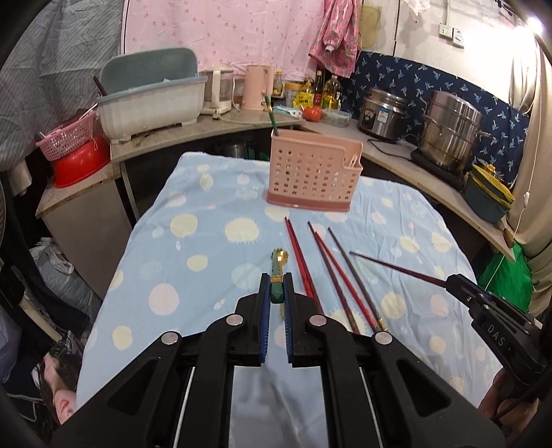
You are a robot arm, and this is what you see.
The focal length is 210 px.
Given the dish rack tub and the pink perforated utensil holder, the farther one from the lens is the dish rack tub.
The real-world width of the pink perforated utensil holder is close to 18.0 centimeters.
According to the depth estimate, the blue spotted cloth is 30.6 centimeters from the camera.
